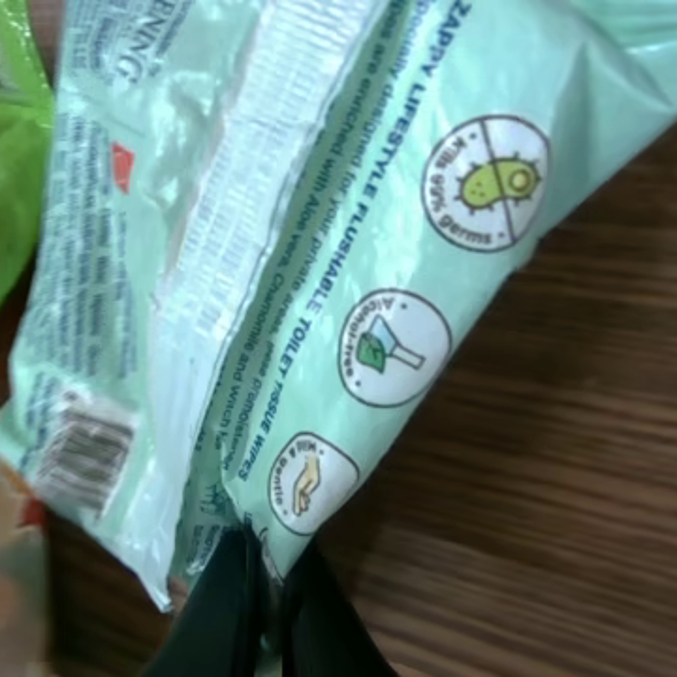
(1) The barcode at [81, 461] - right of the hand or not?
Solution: no
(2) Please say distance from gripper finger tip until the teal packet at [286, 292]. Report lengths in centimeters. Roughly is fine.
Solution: 5 centimeters
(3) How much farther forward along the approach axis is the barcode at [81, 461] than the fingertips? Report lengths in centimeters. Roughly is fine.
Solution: 1 centimeter
